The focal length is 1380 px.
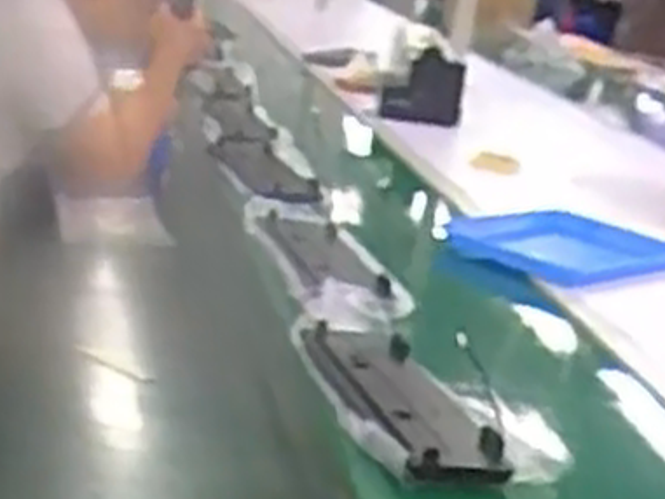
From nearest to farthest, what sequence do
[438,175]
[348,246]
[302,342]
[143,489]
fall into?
1. [143,489]
2. [302,342]
3. [348,246]
4. [438,175]

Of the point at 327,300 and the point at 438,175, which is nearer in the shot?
the point at 327,300

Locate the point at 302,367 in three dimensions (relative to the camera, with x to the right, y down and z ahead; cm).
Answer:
(-3.0, 11.8, 139.7)

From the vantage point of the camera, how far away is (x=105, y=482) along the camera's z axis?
43.16 inches

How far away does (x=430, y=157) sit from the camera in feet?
9.146

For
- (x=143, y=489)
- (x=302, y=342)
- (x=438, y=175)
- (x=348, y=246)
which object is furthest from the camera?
(x=438, y=175)

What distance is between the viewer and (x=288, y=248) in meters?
1.825

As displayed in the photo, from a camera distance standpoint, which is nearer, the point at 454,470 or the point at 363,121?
the point at 454,470

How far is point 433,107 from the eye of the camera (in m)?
2.873

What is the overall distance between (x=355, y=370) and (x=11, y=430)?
1.208ft

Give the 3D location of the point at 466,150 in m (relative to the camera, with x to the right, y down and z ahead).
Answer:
(0.261, -0.193, 2.715)

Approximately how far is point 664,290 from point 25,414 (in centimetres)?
109.1

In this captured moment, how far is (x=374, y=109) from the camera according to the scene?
2.905m

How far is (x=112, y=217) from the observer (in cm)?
190.1

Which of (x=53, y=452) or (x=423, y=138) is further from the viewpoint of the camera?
(x=423, y=138)

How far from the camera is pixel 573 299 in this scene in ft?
6.143

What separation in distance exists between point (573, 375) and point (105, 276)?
1024 mm

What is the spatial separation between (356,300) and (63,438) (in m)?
0.437

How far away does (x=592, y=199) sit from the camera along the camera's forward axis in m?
2.562

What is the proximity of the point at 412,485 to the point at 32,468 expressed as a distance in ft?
1.032

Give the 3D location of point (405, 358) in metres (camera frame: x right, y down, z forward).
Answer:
(0.076, 0.114, 1.464)

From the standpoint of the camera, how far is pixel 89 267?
1.626m

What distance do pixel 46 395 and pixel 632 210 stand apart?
59.56 inches
